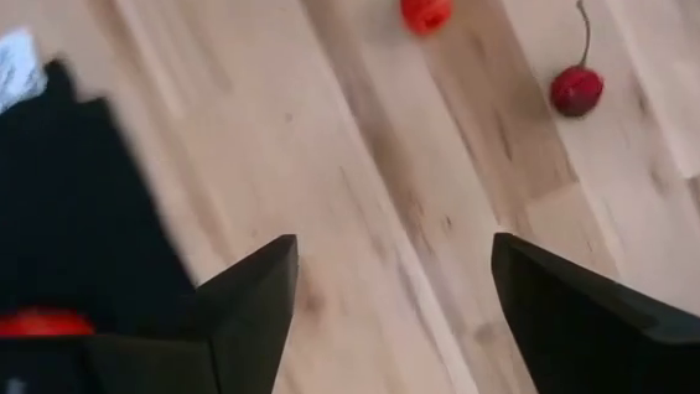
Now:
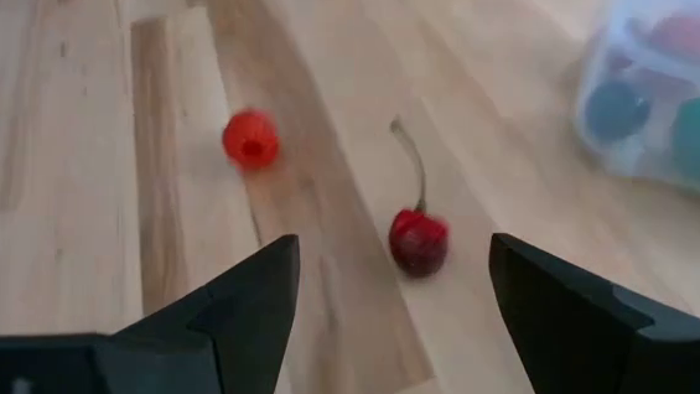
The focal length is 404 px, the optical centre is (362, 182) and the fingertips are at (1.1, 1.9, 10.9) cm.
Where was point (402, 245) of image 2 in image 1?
[563, 97]
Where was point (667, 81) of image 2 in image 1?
out of view
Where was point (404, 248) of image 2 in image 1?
[565, 99]
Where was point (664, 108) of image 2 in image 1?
out of view
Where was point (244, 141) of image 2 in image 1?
[430, 18]
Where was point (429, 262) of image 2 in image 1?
[585, 108]
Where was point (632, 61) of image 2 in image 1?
out of view
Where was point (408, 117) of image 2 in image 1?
out of view
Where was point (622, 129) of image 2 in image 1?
out of view
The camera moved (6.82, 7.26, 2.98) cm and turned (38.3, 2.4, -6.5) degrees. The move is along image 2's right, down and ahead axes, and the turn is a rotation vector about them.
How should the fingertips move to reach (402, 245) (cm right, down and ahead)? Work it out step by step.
Same point in image 1: (563, 97)
Lens distortion: small
Corrected for the turn = (563, 97) rotated by (-38.3, -2.4, 6.5) degrees = (555, 407)
Disparity in y = 407 - 245 = 162 px
Pixels from centre = 407 - 182 = 225 px
Depth = (focal length * move down - pixels from centre * move ahead) / disparity = (404 * 7.26 - 225 * 2.98) / 162 = (2933.04 - 670.5) / 162 = 2262.54 / 162 = 14.0 cm
Right of the camera = (x - centre x) * depth / focal length = (402 - 362) * 14.0 / 404 = 1.4 cm
Down from the camera = (y - centre y) * depth / focal length = (245 - 182) * 14.0 / 404 = 2.2 cm
Offset = (right, down, depth) - fingertips = (1.4, 2.2, 14.0) - (1.1, 1.9, 10.9) = (0.3, 0.3, 3.1) cm
Would the fingertips close on that exact spot? no
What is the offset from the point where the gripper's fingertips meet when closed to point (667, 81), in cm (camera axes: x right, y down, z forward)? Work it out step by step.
Same point in image 1: out of view, so can't triangulate
Depth: about 11.9 cm
Right of the camera = (x - centre x) * depth / focal length = (667 - 362) * 11.9 / 404 = 9.0 cm
Down from the camera = (y - centre y) * depth / focal length = (81 - 182) * 11.9 / 404 = -3.0 cm
Offset = (right, down, depth) - fingertips = (9.0, -3.0, 11.9) - (1.1, 1.9, 10.9) = (7.9, -4.9, 1.0) cm
Would the fingertips close on that exact spot? no
